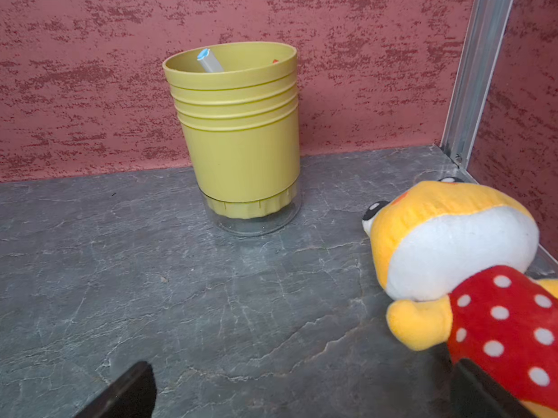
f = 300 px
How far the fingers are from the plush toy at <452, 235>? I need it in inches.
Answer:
5.7 in.
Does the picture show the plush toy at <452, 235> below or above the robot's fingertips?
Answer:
Above.
